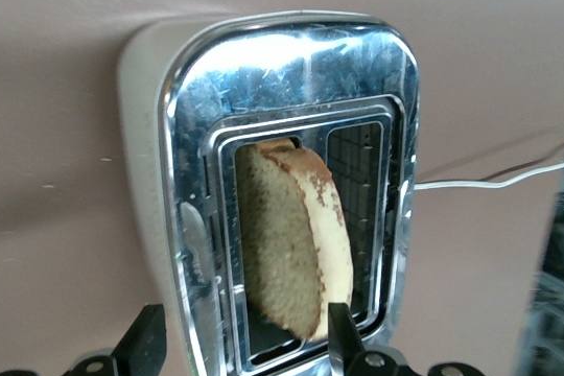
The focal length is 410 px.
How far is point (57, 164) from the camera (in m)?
0.324
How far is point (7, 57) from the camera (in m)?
0.288
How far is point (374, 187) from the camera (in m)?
0.240
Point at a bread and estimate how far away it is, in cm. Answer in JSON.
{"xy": [297, 259], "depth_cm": 19.7}
